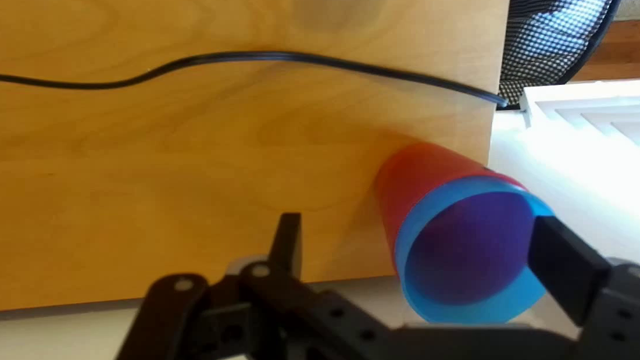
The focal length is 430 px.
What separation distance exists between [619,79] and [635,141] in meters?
0.948

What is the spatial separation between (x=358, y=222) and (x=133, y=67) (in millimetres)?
177

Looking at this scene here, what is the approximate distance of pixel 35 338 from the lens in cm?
30.5

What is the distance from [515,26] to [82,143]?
61.5 centimetres

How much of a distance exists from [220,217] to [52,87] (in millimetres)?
125

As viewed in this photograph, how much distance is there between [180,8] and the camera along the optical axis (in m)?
0.243

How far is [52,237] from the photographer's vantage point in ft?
0.952

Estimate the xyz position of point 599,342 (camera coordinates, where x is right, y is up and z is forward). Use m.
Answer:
(0.053, -0.031, 0.079)

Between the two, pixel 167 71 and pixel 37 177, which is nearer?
pixel 167 71

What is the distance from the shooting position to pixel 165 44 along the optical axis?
9.81 inches

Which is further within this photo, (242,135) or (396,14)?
(242,135)

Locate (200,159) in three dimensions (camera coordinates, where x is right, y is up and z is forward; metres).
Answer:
(-0.077, 0.013, 0.279)

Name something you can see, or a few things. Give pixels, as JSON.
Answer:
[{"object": "mesh bin", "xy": [559, 36]}]

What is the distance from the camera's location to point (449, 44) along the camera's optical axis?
0.860ft

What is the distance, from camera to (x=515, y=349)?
87 millimetres

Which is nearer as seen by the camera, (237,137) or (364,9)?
(364,9)

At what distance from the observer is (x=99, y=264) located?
302 mm

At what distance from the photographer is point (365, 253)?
1.058ft
